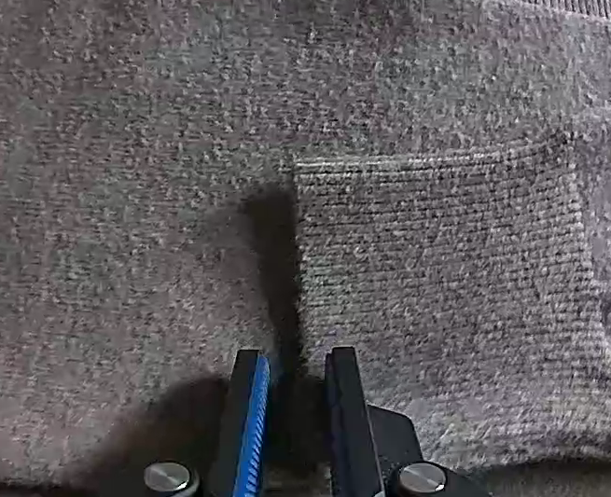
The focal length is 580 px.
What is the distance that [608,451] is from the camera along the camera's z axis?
0.124 meters

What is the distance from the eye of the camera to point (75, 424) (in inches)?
4.63

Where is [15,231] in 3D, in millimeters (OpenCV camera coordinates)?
(-72, -3, 129)

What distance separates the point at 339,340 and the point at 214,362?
0.092 feet

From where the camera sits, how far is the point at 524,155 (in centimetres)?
14.0

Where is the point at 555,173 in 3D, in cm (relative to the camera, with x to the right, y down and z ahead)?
(6.5, -1.9, 13.9)

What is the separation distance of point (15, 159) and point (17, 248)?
0.023 metres

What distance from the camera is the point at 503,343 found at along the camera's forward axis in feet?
0.426

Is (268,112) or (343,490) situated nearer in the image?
(343,490)

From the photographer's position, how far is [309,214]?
0.133m

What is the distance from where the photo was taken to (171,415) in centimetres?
12.0

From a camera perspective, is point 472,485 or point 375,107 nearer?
point 472,485

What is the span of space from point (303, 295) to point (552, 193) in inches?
2.71

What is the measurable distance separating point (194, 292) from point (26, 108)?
2.65 inches

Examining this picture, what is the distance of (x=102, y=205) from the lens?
13.3cm

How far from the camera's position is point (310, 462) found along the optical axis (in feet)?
0.396

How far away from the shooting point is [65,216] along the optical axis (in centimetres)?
13.1

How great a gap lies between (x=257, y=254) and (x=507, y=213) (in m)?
0.062

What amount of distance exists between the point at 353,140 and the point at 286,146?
16 mm

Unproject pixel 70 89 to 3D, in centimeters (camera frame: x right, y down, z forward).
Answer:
(-6.2, -4.1, 13.8)
